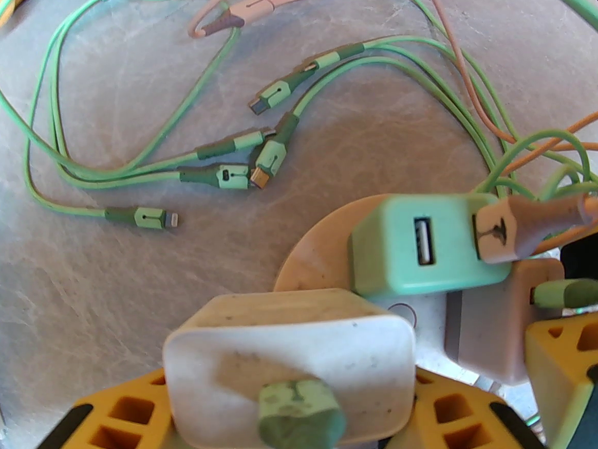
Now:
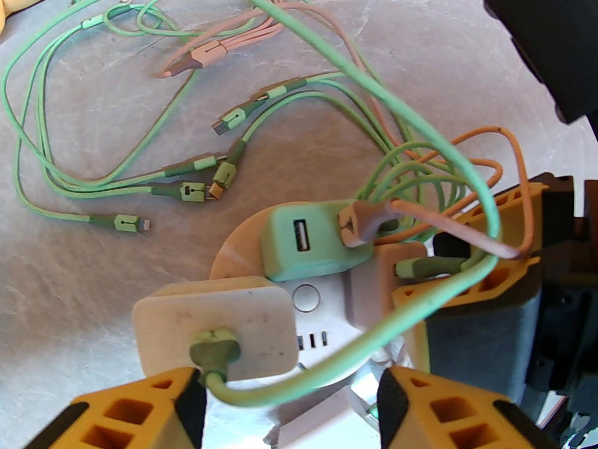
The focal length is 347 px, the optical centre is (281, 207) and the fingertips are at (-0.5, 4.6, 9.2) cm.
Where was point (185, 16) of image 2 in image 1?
out of view
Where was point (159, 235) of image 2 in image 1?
[190, 232]
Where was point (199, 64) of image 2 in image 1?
[240, 20]
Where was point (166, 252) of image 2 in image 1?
[199, 254]
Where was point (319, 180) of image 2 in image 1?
[394, 160]
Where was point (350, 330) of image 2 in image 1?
[447, 365]
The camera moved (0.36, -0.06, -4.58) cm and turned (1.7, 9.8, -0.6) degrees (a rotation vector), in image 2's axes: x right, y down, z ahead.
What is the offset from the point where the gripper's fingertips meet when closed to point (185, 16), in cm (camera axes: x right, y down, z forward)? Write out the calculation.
Match in image 1: out of view, so can't triangulate
Estimated depth ≈ 22.3 cm
Right of the camera ≈ -7.2 cm
Down from the camera ≈ -14.4 cm
From the fingertips = (right, down, depth) - fingertips = (-7.2, -14.4, 22.3) - (-0.5, 4.6, 9.2) = (-6.7, -19.0, 13.1) cm
Is that point where the fingertips would close? no
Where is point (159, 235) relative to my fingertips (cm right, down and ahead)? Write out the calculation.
Match in image 1: (190, 232)
Lens distortion: too large to triangulate
Estimated depth ≈ 19.1 cm
Right of the camera ≈ -7.1 cm
Down from the camera ≈ 1.6 cm
From the fingertips = (right, down, depth) - fingertips = (-7.1, 1.6, 19.1) - (-0.5, 4.6, 9.2) = (-6.6, -3.0, 9.9) cm
Is that point where the fingertips would close? no
